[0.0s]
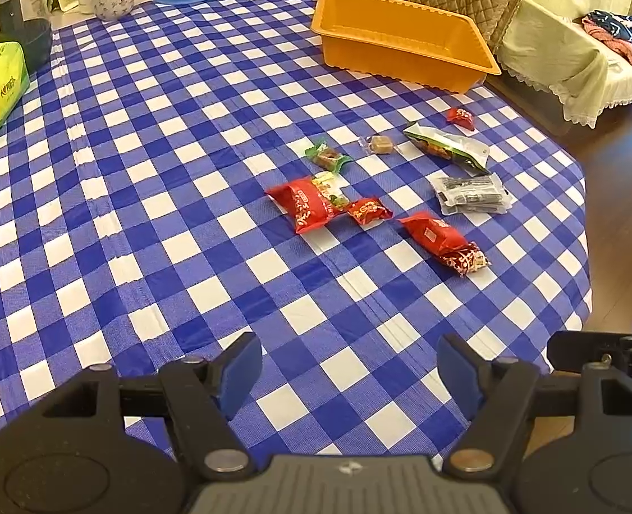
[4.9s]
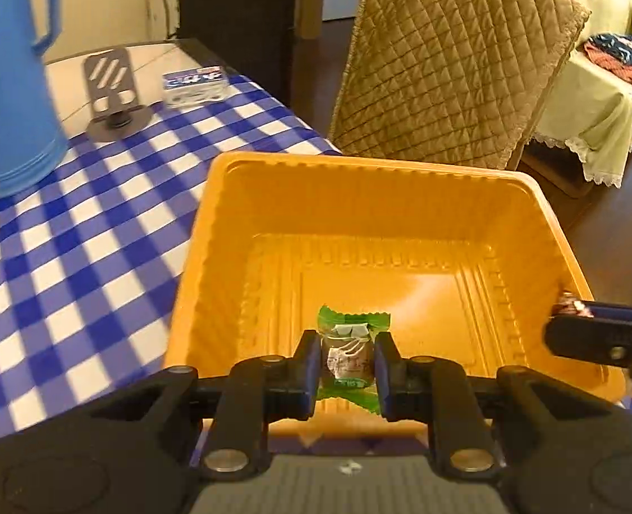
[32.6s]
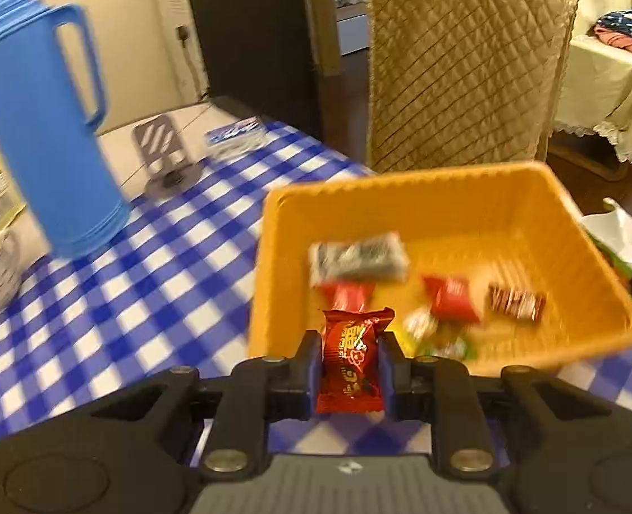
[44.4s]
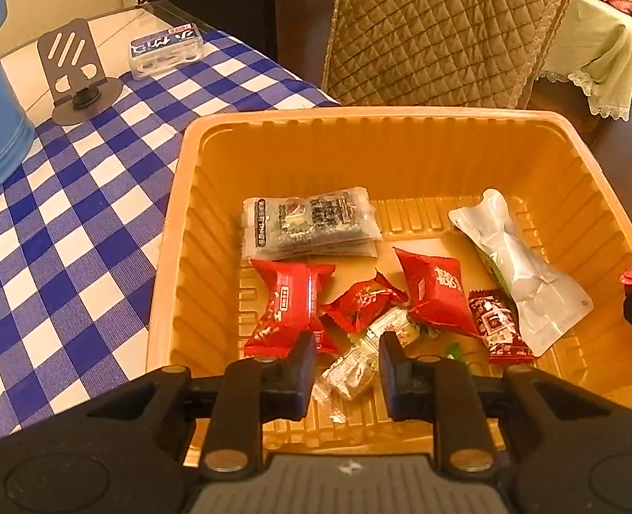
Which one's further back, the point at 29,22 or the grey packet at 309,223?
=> The point at 29,22
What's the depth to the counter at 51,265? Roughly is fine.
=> 27 cm
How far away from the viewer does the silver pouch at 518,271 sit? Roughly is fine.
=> 24 cm
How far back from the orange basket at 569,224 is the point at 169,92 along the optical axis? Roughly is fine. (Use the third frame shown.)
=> 82 cm
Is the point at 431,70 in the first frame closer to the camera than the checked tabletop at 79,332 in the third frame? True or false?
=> False
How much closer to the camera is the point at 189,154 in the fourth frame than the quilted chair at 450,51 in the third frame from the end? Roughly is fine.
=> 42 cm
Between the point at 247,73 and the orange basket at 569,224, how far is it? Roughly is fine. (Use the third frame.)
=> 83 cm
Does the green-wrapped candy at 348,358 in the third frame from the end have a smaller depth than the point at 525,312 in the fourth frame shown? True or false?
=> True
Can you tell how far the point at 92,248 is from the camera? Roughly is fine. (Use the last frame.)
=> 28 cm
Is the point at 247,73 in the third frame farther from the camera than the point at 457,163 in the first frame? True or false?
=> True
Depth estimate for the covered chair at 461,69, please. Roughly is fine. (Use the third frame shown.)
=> 71 cm
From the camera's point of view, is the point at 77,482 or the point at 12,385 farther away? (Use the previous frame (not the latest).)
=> The point at 12,385
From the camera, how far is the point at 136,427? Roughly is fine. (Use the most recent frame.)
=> 7 cm
